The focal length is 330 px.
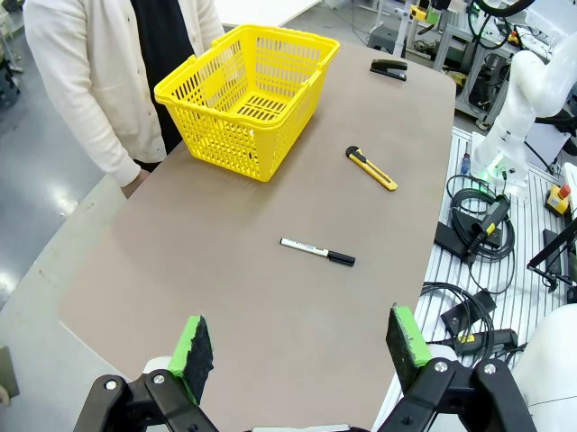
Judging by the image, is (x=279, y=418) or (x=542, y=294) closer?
(x=279, y=418)

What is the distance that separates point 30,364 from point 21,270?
0.577 m

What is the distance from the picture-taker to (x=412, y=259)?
0.575 meters

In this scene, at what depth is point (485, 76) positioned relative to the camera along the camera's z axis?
221.9cm

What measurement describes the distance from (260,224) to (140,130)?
0.401 m

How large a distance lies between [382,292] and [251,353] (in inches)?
9.57

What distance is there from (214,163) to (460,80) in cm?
246.9

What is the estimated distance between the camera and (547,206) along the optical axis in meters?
0.835

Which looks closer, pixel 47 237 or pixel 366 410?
pixel 366 410

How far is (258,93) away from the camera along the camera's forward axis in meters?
0.816

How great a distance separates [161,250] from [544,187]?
119.1cm

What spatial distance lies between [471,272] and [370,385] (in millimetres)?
445

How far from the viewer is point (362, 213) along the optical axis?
629mm

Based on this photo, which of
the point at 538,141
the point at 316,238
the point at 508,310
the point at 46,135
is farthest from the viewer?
the point at 46,135

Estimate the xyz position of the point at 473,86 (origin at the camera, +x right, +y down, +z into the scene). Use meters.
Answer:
(1.487, -1.061, 2.151)

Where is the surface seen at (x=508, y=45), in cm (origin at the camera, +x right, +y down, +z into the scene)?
(150.2, -118.3, 161.0)

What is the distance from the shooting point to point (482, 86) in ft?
7.017

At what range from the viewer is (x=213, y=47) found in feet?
2.078

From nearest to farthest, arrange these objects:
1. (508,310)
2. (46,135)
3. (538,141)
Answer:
(508,310), (538,141), (46,135)

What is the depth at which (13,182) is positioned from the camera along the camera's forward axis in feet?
5.893

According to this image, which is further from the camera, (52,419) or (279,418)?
(52,419)

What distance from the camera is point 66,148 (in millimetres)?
1990

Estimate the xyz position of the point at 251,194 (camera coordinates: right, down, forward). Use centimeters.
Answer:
(-7.1, -5.0, 64.4)
